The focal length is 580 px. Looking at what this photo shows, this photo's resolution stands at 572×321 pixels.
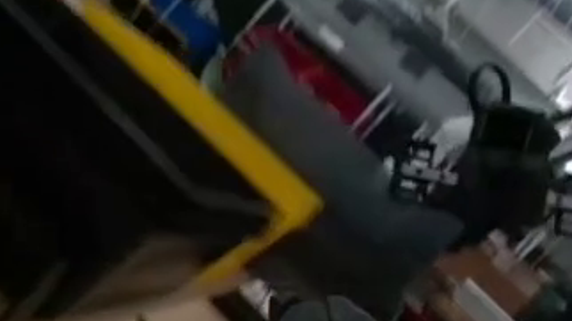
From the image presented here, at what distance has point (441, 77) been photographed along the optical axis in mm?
5044

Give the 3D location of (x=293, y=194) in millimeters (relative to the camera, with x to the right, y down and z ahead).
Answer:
(5, 23, 387)

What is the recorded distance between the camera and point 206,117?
39.1cm

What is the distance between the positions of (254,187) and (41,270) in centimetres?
11.8

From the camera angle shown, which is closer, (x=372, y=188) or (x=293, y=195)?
(x=293, y=195)

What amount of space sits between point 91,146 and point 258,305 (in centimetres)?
73.7

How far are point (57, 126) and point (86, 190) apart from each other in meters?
0.020

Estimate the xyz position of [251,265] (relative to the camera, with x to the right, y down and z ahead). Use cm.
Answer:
(-2.6, 8.0, 43.1)

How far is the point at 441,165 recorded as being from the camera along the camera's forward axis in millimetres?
499

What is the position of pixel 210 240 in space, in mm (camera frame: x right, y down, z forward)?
(-26, 27, 195)

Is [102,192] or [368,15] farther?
[368,15]

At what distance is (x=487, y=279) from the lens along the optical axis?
2725mm

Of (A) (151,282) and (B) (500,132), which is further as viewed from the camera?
(B) (500,132)

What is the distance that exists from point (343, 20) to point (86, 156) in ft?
17.322

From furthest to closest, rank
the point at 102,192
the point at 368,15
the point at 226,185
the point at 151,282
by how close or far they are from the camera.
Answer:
the point at 368,15, the point at 226,185, the point at 151,282, the point at 102,192

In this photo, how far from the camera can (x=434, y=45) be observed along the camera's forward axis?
5.005m

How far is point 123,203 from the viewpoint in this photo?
14.8 cm

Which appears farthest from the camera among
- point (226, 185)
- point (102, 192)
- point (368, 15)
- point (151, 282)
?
point (368, 15)

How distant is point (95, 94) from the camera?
155 millimetres

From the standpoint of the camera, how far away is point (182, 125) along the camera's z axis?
268 millimetres

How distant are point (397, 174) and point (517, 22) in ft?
15.598

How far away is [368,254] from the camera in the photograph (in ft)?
1.516

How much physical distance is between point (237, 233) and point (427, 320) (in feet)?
8.611
